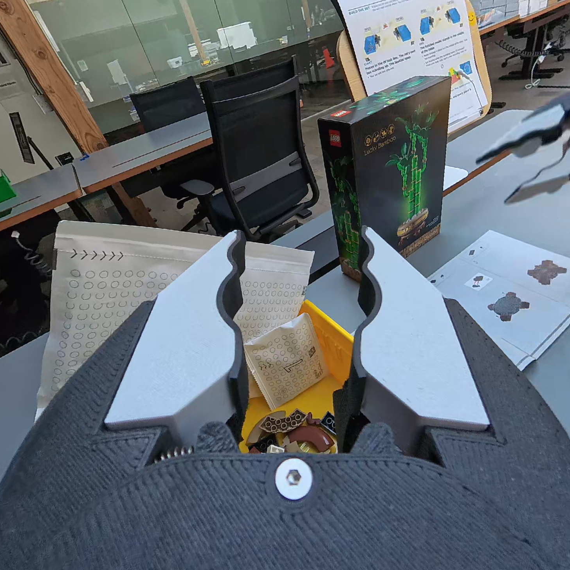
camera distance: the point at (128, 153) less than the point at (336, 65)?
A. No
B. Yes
B
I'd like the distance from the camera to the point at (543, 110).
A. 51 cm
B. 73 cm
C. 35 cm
C
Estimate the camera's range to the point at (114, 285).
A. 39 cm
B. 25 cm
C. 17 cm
B
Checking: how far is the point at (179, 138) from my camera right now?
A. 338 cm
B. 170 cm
B
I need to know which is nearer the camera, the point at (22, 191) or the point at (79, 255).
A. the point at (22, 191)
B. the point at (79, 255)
B
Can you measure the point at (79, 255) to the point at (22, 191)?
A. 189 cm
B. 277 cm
A
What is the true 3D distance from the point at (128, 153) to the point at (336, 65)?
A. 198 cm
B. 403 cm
B
